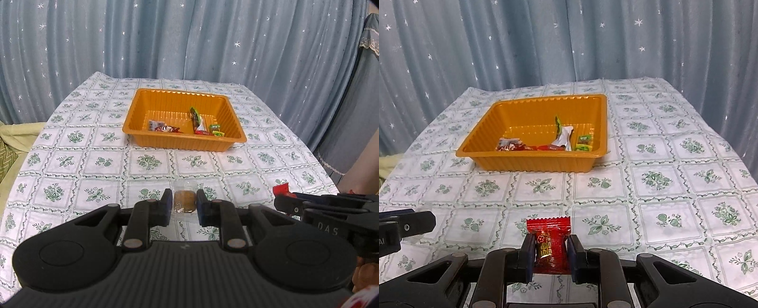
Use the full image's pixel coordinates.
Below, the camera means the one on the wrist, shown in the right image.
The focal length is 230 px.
* **closer to viewer the surface at column 487, row 103 vs the red snack packet at column 550, row 242:** red snack packet at column 550, row 242
* **the orange tray at column 477, row 153-the blue starred curtain at column 551, row 27 closer to camera:** orange tray
* **3D distance between the blue starred curtain at column 551, row 27 and the surface at column 488, row 3 (inches):** 10.4
